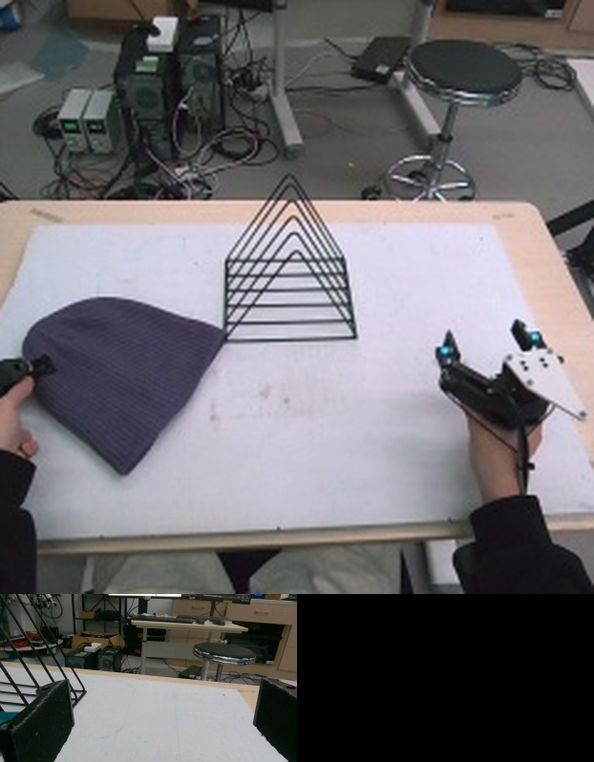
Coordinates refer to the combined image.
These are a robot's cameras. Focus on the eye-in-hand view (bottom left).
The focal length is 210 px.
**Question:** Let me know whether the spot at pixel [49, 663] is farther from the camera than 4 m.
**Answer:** no

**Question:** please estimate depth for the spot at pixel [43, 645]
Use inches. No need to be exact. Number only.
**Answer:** 103

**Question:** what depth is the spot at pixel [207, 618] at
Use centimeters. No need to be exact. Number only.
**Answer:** 167

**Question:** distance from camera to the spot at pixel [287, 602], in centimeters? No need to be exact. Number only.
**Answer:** 213

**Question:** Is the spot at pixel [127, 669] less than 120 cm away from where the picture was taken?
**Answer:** no

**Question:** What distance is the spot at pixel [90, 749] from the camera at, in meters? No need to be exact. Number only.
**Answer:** 0.23

